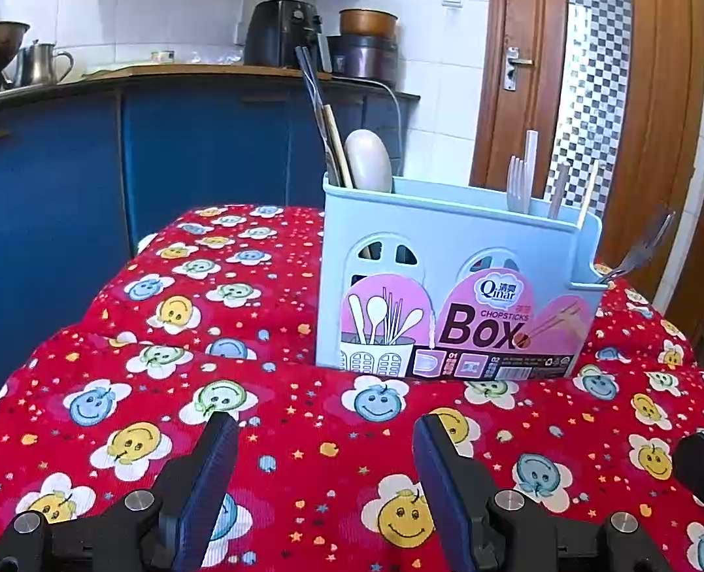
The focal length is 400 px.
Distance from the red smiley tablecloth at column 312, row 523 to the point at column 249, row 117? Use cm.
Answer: 85.9 cm
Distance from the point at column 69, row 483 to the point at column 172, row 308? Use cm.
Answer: 16.5 cm
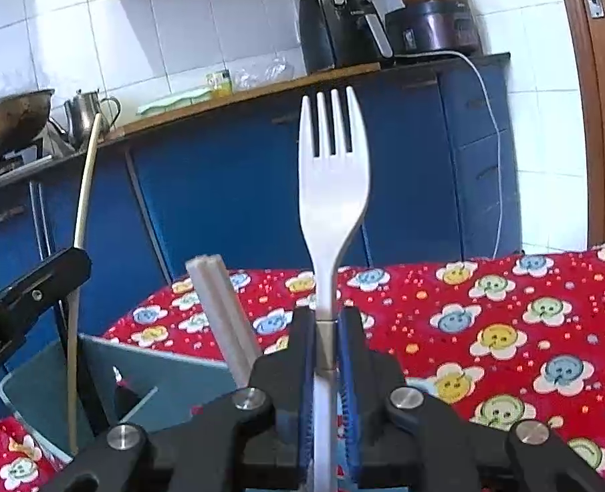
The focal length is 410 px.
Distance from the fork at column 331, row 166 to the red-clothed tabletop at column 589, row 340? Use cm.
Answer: 22.7 cm
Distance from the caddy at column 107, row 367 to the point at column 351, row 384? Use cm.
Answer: 15.6 cm
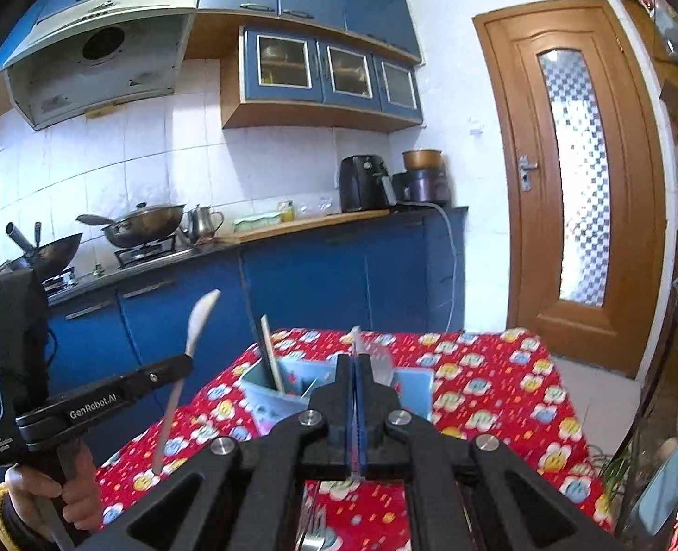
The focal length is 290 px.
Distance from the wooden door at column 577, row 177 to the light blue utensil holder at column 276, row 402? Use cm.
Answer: 146.8 cm
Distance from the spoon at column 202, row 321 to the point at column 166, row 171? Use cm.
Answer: 115.5 cm
